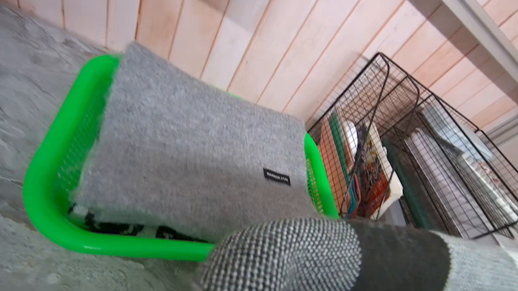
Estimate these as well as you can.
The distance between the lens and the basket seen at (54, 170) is 21.2cm.
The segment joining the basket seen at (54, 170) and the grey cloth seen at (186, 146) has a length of 12.1cm.
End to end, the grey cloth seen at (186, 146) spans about 26.4cm.
